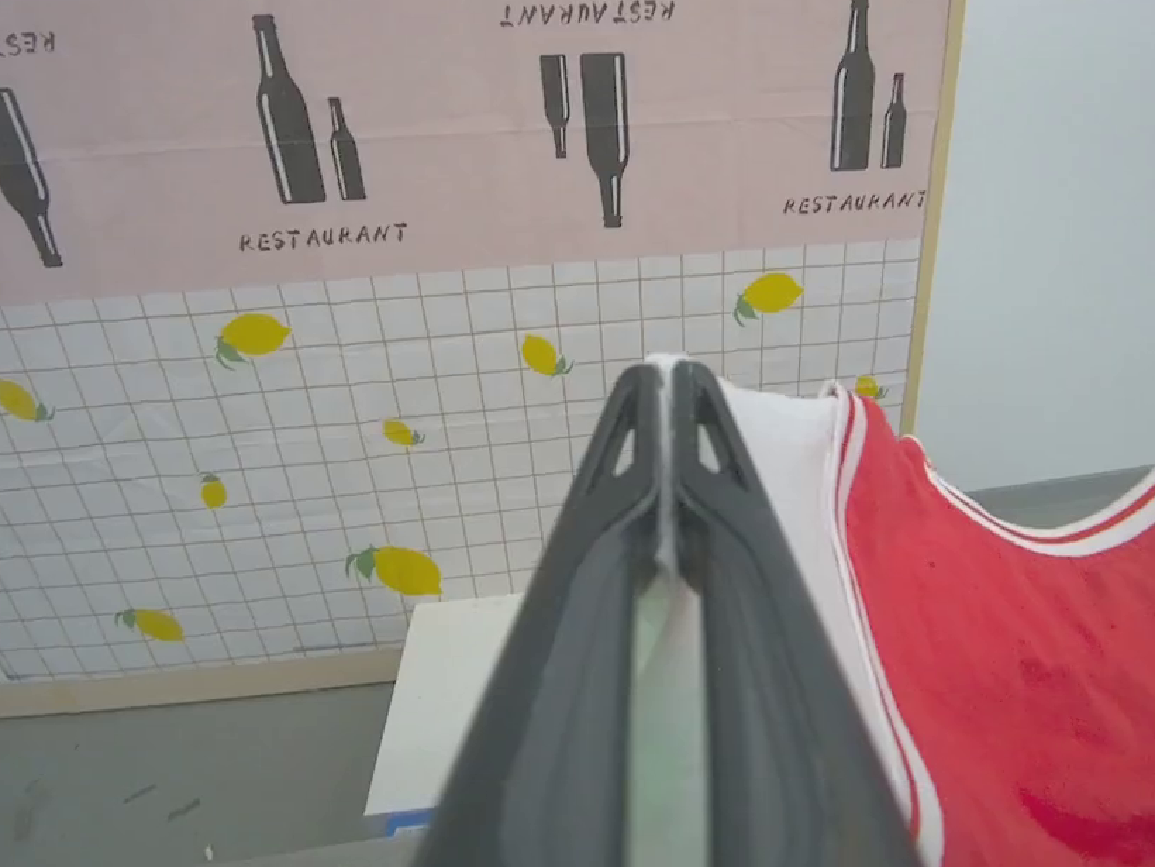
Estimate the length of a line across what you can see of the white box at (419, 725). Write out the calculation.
Physical size ≈ 28.1 cm
Endpoints: (381, 820), (471, 599)
Apparent size = √((471 - 381)² + (820 - 599)²) = 239 px
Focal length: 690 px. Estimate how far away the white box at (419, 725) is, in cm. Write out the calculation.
Depth = focal length × physical size / apparent size = 690 × 28.1 / 239 = 81.1 cm
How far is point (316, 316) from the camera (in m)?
0.758
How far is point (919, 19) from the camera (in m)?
0.724
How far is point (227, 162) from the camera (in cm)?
68.3
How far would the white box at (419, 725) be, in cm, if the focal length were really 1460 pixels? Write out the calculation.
Depth = focal length × physical size / apparent size = 1460 × 28.1 / 239 = 171.7 cm
